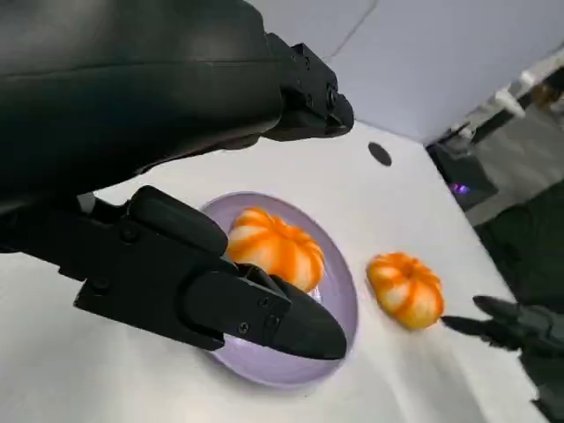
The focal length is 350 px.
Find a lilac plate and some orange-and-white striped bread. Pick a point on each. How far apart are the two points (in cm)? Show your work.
Lilac plate: at (339, 304), depth ≈ 37.9 cm
Orange-and-white striped bread: at (275, 249), depth ≈ 30.3 cm
Gap in the image plane ≈ 9.6 cm
Depth gap = 37.9 - 30.3 = 7.6 cm
Distance = √(gap in the image plane² + depth gap²) = √(9.6² + 7.6²) = 12.2 cm
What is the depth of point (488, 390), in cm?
43.6
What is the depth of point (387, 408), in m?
0.347
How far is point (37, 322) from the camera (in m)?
0.240
